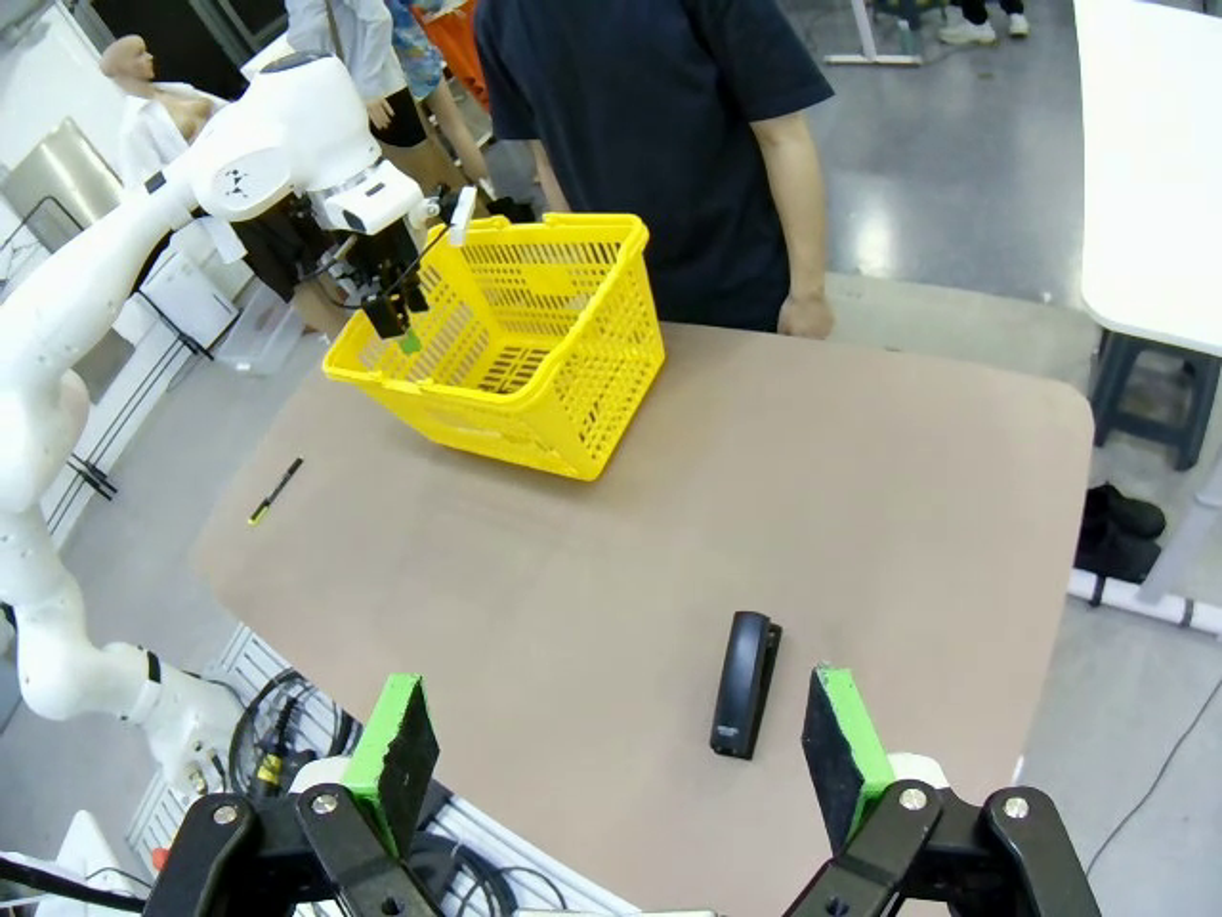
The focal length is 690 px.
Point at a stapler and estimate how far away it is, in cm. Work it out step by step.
Location: (741, 682)
Endpoints: (729, 755), (760, 613)
Size in the image = sqrt((760 - 729)^2 + (755 - 613)^2) = 145 px
Real size ≈ 11.6 cm
Depth = focal length * real size / size in the image = 690 * 11.6 / 145 = 55.2 cm
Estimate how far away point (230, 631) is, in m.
2.258
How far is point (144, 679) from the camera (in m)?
0.815
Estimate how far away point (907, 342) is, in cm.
185.0
